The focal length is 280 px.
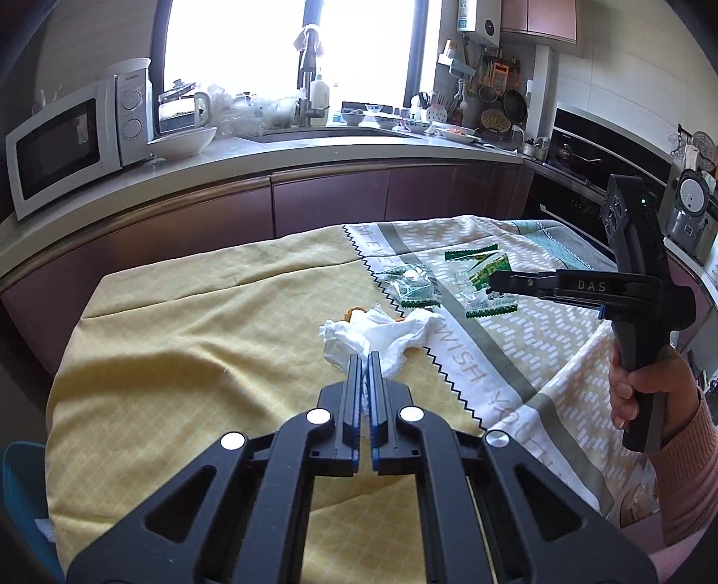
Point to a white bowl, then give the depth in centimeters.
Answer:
(181,142), 45.3 centimeters

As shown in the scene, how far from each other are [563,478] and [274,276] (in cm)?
33.2

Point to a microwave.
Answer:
(62, 139)

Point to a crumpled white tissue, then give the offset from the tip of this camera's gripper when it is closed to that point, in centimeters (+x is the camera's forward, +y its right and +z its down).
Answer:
(382, 333), offset (2.3, 1.2, -1.1)

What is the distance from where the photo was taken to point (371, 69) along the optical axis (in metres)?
1.135

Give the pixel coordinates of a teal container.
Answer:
(22, 485)

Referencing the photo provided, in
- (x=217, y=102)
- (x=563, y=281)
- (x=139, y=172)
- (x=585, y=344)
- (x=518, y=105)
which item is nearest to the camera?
(x=563, y=281)

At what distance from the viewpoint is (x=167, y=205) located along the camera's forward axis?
401 millimetres

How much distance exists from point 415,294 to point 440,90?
1594 mm

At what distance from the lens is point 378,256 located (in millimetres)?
340

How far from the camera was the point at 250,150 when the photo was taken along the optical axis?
0.500m

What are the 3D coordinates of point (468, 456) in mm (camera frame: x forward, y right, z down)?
(65, 31, 48)

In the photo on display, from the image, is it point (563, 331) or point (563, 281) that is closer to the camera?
point (563, 281)

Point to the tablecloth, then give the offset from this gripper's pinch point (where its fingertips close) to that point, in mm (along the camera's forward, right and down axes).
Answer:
(179, 360), offset (47, -142, 19)

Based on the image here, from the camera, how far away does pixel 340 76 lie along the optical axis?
40.85 inches

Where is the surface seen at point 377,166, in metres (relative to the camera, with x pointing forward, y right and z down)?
(0.673, 0.041, -0.325)

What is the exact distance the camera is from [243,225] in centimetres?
53.3

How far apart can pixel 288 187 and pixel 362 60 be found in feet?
3.663

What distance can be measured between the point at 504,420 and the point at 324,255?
259mm

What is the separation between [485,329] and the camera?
0.259 metres

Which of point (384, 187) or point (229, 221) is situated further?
point (384, 187)

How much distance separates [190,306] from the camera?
239 millimetres
